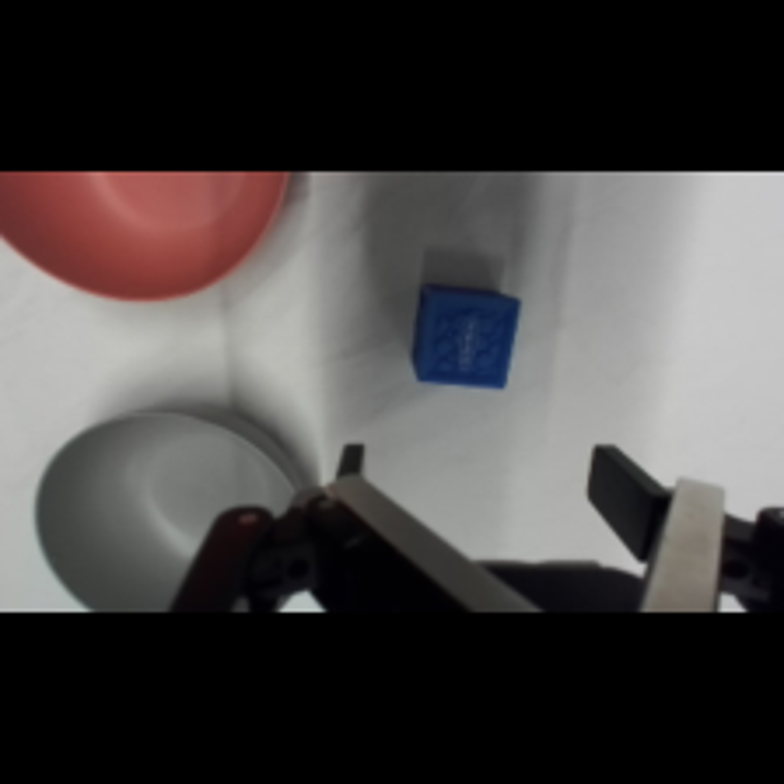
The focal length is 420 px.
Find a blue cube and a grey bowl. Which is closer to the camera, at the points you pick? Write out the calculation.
Blue cube: at (467, 334), depth ≈ 25.0 cm
Grey bowl: at (148, 526), depth ≈ 32.3 cm
Compare the depths: 25.0 < 32.3
Answer: blue cube
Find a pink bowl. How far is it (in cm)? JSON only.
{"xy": [141, 229], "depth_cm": 26.9}
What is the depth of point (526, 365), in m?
0.302
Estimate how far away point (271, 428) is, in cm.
31.1
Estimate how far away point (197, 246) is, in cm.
27.0
